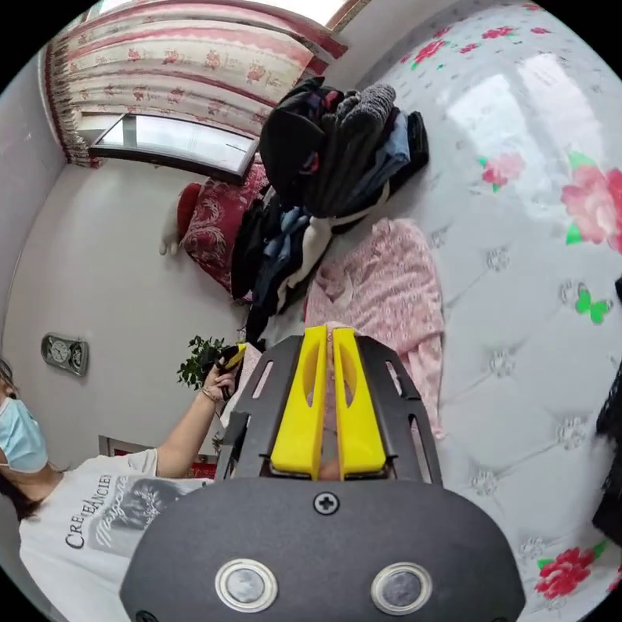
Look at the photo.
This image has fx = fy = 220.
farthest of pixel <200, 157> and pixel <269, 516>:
pixel <200, 157>
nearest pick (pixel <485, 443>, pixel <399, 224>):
pixel <485, 443>
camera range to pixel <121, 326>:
124 cm
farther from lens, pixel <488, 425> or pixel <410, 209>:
pixel <410, 209>
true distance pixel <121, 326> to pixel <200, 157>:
131 cm
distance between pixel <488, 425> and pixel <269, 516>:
29 cm
